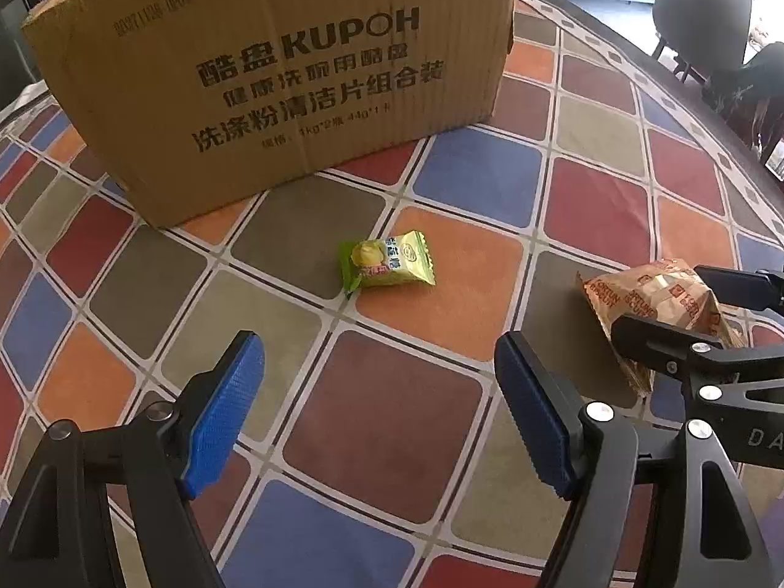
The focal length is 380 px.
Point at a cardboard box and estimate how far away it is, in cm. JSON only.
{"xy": [248, 47], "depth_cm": 13.7}
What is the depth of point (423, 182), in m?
0.21
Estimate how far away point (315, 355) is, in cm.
16.0
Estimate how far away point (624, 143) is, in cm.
22.4
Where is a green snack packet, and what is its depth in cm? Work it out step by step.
Position in the image: (399, 259)
Edges: (341, 270), (429, 257)
Span in the image = √((429 − 341)² + (270 − 257)²) = 89 px
Real span ≈ 4.1 cm
Depth = focal length × real span ÷ span in the image = 380 × 4.1 ÷ 89 = 17.5 cm
